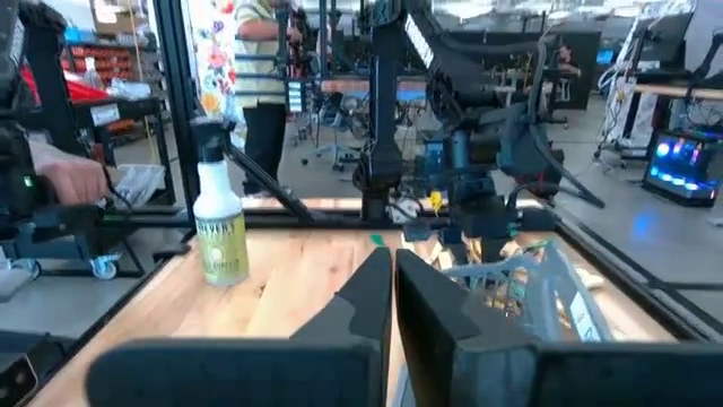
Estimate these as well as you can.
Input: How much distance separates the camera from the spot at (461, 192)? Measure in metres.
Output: 0.462 metres
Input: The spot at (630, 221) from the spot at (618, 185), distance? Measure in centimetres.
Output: 89.6 centimetres
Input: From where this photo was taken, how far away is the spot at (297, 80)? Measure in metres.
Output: 2.228 metres
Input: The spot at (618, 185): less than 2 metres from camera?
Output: nope
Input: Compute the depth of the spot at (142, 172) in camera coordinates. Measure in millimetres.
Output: 2306 millimetres
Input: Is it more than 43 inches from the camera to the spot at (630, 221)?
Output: yep
